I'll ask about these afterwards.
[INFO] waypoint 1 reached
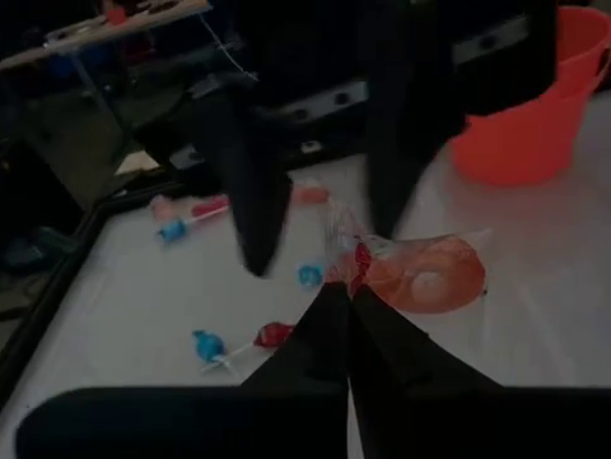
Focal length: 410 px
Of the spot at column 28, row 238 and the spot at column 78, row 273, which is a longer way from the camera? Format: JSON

{"estimate": "spot at column 28, row 238"}

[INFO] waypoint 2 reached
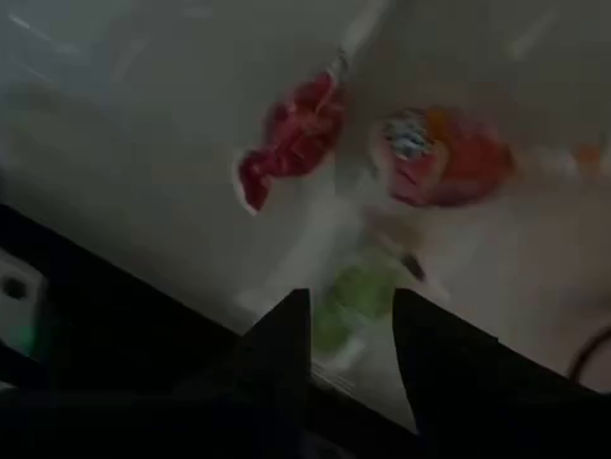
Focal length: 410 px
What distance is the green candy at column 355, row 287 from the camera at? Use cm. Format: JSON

{"estimate_cm": 15.8}

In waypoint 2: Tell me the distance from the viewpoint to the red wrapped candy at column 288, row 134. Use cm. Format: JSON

{"estimate_cm": 12.7}

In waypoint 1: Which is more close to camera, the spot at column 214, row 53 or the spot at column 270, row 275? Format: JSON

{"estimate": "spot at column 270, row 275"}

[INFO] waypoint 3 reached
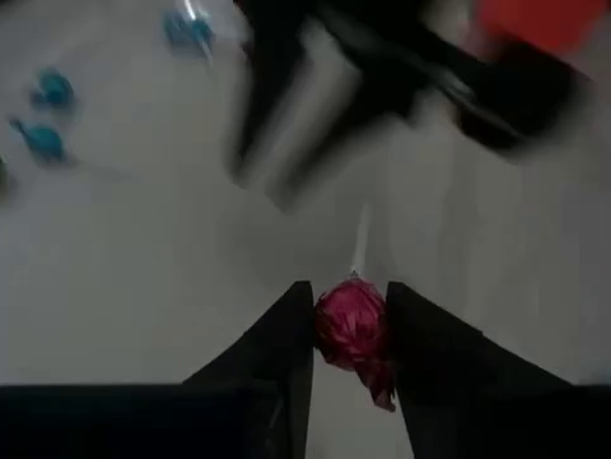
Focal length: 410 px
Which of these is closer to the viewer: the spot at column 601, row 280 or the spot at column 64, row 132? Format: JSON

{"estimate": "spot at column 601, row 280"}

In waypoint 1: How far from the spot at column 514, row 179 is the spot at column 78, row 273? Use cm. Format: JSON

{"estimate_cm": 48.2}

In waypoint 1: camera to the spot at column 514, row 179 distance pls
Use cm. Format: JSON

{"estimate_cm": 38.2}

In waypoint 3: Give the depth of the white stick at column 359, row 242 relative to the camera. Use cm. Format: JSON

{"estimate_cm": 26.2}

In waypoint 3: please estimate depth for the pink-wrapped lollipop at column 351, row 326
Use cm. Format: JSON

{"estimate_cm": 9.1}

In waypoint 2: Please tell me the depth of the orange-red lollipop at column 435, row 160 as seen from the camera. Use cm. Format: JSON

{"estimate_cm": 12.5}

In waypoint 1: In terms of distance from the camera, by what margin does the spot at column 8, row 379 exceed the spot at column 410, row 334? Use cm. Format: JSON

{"estimate_cm": 30.2}

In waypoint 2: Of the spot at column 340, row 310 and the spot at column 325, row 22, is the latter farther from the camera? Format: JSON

{"estimate": false}

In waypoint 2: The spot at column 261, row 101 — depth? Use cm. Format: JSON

{"estimate_cm": 12.6}

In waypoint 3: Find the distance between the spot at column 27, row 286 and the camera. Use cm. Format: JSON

{"estimate_cm": 23.0}

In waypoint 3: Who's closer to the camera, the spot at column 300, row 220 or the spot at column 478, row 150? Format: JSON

{"estimate": "spot at column 300, row 220"}

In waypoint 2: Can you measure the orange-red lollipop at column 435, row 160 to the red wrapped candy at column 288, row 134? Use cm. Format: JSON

{"estimate_cm": 4.6}

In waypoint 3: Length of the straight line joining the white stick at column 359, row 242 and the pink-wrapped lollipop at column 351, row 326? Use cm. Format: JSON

{"estimate_cm": 17.3}

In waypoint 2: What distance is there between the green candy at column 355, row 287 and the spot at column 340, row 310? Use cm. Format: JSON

{"estimate_cm": 1.4}

